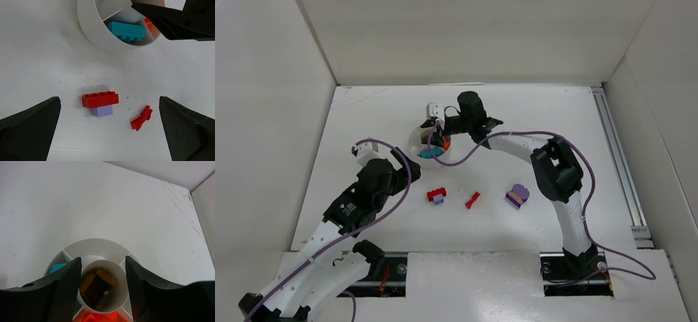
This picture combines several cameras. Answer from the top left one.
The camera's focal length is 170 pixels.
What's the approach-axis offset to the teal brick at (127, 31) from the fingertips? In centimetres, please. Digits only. 15.0
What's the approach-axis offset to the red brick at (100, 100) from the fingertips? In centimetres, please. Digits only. 8.7
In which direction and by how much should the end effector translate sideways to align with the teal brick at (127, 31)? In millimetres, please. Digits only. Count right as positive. 26
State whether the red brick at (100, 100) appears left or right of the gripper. left
